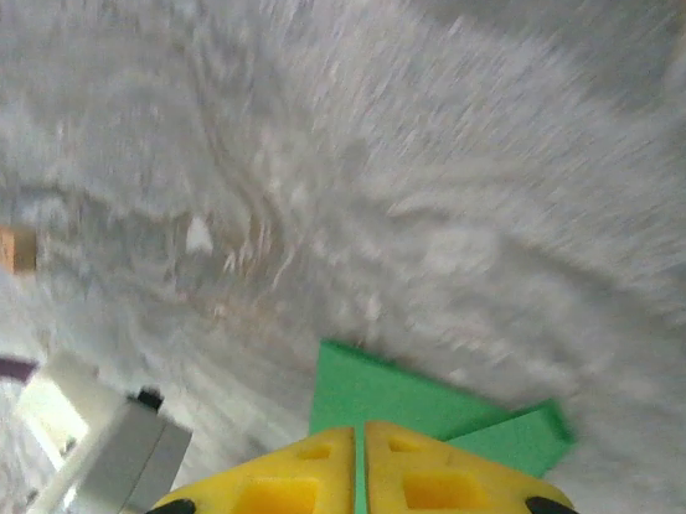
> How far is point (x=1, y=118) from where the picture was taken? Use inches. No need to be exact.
Roughly 16 inches.
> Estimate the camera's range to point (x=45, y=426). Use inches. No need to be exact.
Roughly 6 inches.
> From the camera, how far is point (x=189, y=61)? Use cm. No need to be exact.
Depth: 23 centimetres.
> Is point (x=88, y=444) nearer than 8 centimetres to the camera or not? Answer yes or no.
no
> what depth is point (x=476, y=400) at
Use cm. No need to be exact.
Roughly 14 centimetres.
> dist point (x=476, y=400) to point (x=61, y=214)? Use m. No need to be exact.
Around 0.31 metres.
